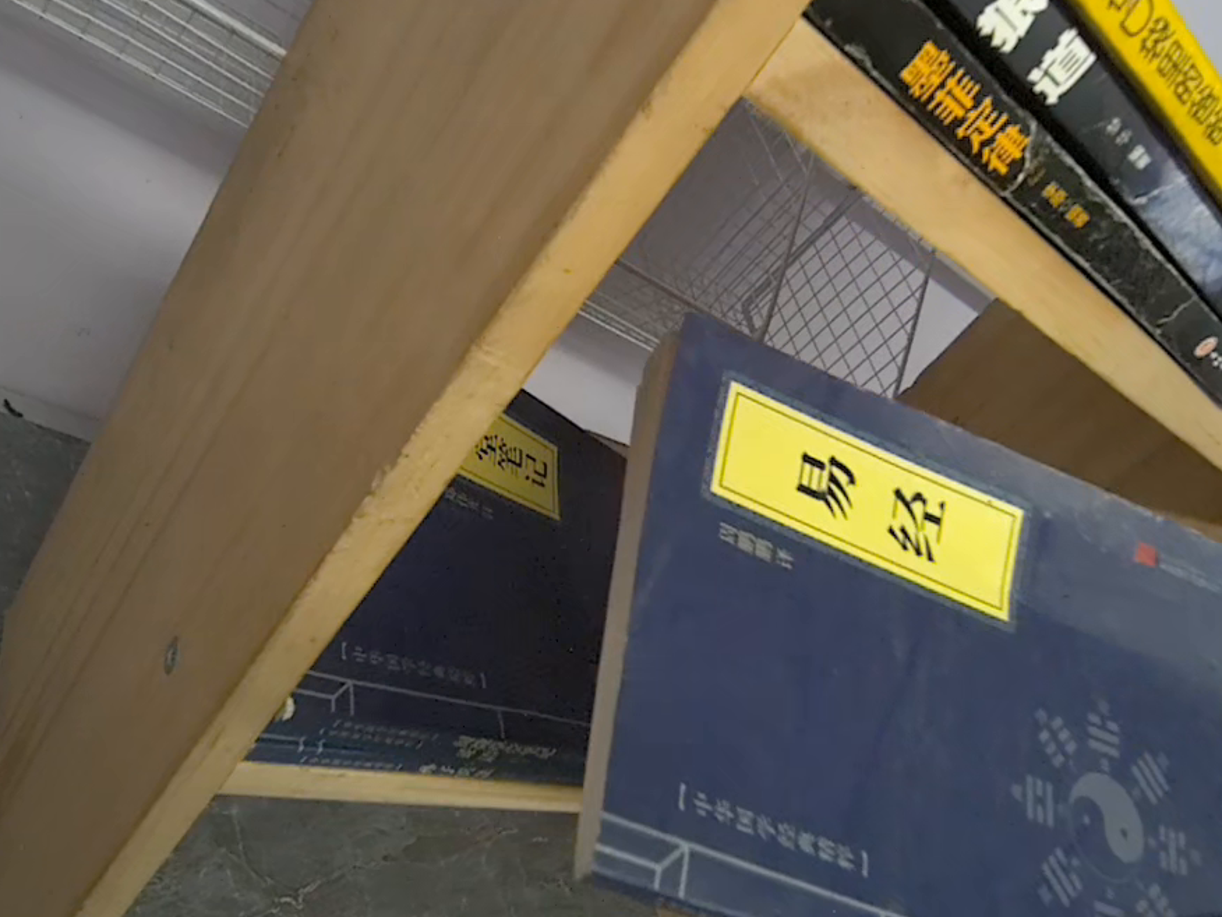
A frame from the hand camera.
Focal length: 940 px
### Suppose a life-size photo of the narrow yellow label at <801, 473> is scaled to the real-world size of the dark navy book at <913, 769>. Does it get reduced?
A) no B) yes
A) no

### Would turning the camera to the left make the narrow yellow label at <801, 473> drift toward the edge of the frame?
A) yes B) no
A) yes

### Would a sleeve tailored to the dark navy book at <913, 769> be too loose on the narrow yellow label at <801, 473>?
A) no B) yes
B) yes

